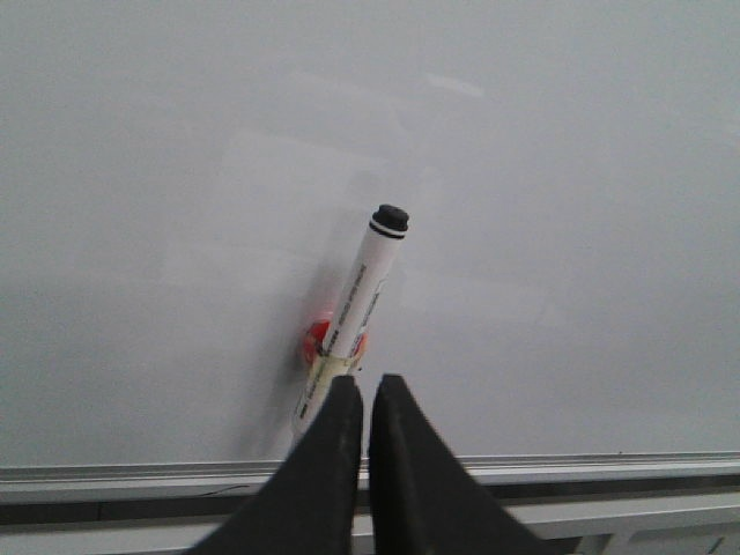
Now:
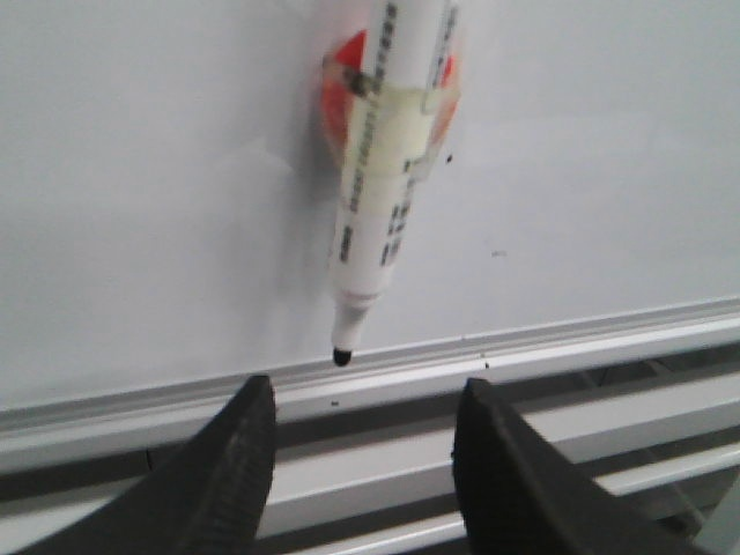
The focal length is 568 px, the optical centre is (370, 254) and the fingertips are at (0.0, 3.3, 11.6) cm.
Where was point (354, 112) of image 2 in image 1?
[316, 360]
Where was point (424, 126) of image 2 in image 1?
[345, 368]
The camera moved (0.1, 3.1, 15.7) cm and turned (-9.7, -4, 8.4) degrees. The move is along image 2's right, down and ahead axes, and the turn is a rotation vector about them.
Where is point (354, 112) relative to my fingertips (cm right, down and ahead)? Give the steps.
In image 1: (316, 360)
Lens distortion: small
With the camera's turn undone = (316, 360) rotated by (9.7, 4, -8.4) degrees = (365, 266)
Shift in y = 266 - 112 = 154 px
Pixels from centre = 266 - 254 = 12 px
Depth = (focal length × move down - pixels from centre × move ahead) / shift = (568 × 3.1 - 12 × 15.7) / 154 = (1760.8 - 188.4) / 154 = 1572.4 / 154 = 10.2 cm
Right of the camera = (x - centre x) × depth / focal length = (354 - 370) × 10.2 / 568 = -0.3 cm
Down from the camera = (y - centre y) × depth / focal length = (112 - 254) × 10.2 / 568 = -2.5 cm
Offset = (right, down, depth) - fingertips = (-0.3, -2.5, 10.2) - (0.0, 3.3, 11.6) = (-0.3, -5.8, -1.4) cm
Between the fingers? no
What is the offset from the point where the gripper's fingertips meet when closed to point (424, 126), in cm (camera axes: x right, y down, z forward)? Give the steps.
In image 1: (345, 368)
Lens distortion: small
With the camera's turn undone = (345, 368) rotated by (9.7, 4, -8.4) degrees = (394, 270)
Shift in y = 270 - 126 = 144 px
Pixels from centre = 270 - 254 = 16 px
Depth = (focal length × move down - pixels from centre × move ahead) / shift = (568 × 3.1 - 16 × 15.7) / 144 = (1760.8 - 251.2) / 144 = 1509.6 / 144 = 10.5 cm
Right of the camera = (x - centre x) × depth / focal length = (424 - 370) × 10.5 / 568 = 1.0 cm
Down from the camera = (y - centre y) × depth / focal length = (126 - 254) × 10.5 / 568 = -2.4 cm
Offset = (right, down, depth) - fingertips = (1.0, -2.4, 10.5) - (0.0, 3.3, 11.6) = (1.0, -5.7, -1.1) cm
Between the fingers? no
